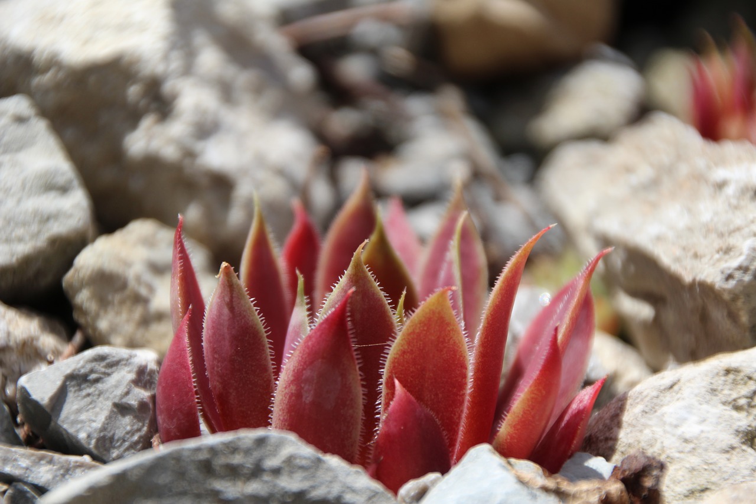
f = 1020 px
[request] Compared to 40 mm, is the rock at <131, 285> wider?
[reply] no
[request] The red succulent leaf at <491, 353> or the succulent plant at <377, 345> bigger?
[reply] the succulent plant
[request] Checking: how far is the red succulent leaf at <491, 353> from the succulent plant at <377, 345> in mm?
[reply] 15 mm
